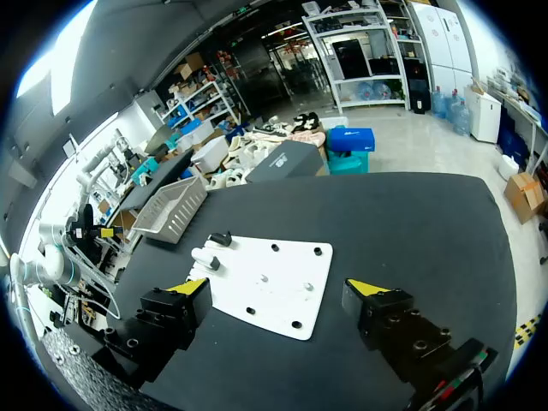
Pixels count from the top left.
pixel (151,228) z-depth = 67 centimetres
pixel (370,170) depth = 144 centimetres
pixel (158,217) z-depth = 71 centimetres
distance pixel (370,170) to pixel (279,331) = 158 centimetres
straight-line distance pixel (273,229) to pixel (151,228) = 64 centimetres
viewer distance to pixel (273,229) = 37 centimetres
